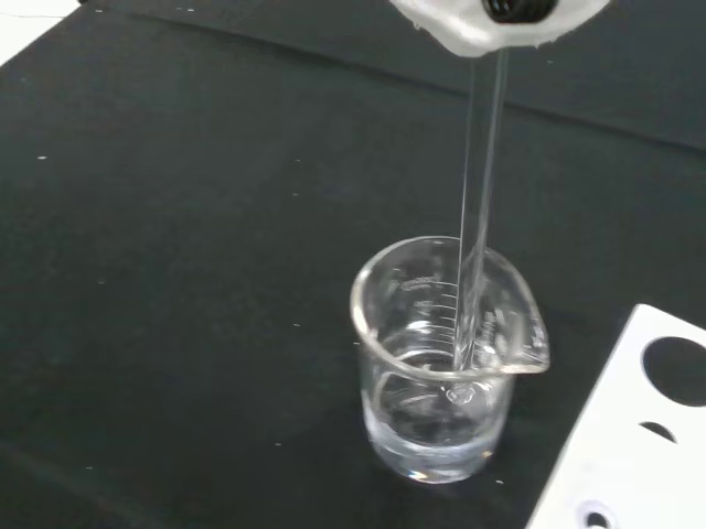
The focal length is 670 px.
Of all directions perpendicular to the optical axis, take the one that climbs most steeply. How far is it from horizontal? 39°.
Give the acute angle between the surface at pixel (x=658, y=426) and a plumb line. 72°.
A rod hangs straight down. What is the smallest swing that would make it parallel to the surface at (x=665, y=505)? 15°.
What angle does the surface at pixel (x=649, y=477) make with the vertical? 37°.
